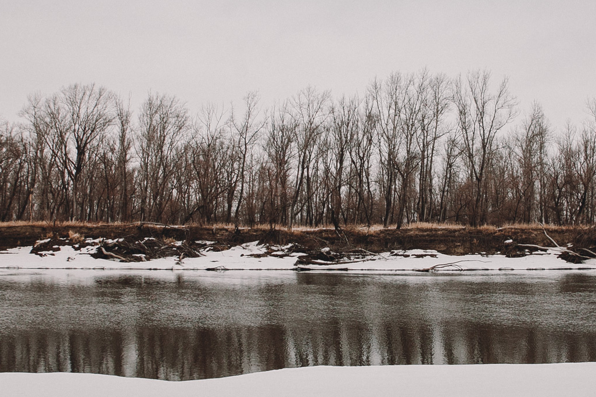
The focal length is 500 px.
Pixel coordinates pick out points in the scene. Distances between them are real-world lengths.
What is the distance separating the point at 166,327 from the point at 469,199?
36.3 meters

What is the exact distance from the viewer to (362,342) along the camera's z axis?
1115 cm

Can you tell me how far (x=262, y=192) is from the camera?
163ft

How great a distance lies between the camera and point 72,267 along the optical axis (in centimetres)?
3668

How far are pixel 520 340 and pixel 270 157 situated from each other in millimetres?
39603

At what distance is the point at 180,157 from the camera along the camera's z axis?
5089 cm

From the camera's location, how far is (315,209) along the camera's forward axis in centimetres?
5080

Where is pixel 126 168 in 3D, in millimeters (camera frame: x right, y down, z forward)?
(-16230, -3177, 52143)

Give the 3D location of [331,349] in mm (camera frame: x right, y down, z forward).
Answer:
(786, 3137, 10609)

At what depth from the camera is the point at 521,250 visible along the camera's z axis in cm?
3578

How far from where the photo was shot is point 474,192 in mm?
45661

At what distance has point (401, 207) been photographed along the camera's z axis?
4019cm

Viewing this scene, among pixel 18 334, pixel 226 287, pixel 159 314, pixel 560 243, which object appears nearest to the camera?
pixel 18 334

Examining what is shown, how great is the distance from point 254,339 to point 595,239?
109 ft

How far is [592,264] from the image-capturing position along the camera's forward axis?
32198mm

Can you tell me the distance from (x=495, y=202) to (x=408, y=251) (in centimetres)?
1649

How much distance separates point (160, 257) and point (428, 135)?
82.0 feet

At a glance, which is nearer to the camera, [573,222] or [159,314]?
[159,314]

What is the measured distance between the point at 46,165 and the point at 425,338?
49327mm

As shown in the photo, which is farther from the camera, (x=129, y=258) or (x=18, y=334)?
(x=129, y=258)

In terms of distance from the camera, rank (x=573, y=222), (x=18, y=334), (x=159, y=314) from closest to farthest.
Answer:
1. (x=18, y=334)
2. (x=159, y=314)
3. (x=573, y=222)

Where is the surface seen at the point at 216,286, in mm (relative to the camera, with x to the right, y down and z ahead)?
(-3530, 4013, 24332)

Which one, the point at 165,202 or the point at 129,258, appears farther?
the point at 165,202
